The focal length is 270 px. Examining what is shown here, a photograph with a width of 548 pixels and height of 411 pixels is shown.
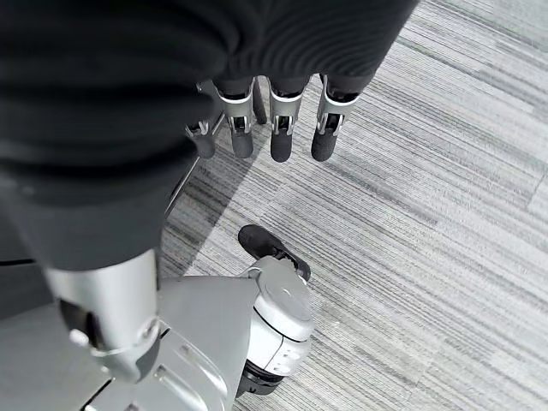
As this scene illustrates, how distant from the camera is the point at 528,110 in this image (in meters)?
0.541

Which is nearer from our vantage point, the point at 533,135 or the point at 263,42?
the point at 263,42

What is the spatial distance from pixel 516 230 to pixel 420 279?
20.6 cm

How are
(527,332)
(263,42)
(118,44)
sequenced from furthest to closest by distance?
(527,332)
(263,42)
(118,44)

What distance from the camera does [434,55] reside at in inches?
22.99

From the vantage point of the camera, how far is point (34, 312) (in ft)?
0.381

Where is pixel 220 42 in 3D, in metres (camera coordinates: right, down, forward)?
(-0.009, -0.041, 0.063)

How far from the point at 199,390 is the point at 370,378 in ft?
1.776

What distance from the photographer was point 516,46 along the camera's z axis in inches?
21.85

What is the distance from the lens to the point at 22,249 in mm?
218

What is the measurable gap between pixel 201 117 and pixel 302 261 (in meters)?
0.519

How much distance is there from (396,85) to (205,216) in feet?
1.682

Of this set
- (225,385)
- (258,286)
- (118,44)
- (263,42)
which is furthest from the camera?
(258,286)

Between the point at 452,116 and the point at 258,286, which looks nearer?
the point at 258,286

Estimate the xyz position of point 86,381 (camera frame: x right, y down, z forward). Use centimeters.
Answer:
(-6.3, 6.0, 9.8)

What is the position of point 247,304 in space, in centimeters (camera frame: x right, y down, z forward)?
(-1.1, 7.3, 22.8)

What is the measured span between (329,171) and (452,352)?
437mm

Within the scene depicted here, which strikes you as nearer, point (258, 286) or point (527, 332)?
point (258, 286)

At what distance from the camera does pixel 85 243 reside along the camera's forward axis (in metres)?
0.058

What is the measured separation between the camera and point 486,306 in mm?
528

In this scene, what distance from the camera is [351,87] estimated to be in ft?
0.382

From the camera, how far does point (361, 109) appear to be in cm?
59.5

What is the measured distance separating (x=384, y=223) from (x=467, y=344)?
0.282 meters
